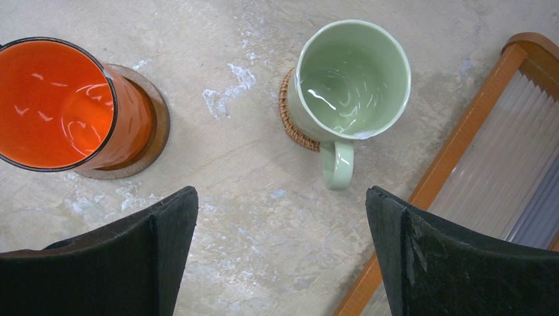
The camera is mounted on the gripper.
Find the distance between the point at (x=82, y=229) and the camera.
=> 10.8 in
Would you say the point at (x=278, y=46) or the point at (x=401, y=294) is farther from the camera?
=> The point at (x=278, y=46)
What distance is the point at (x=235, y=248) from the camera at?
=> 11.4 in
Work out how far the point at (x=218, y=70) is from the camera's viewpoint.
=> 11.4 in
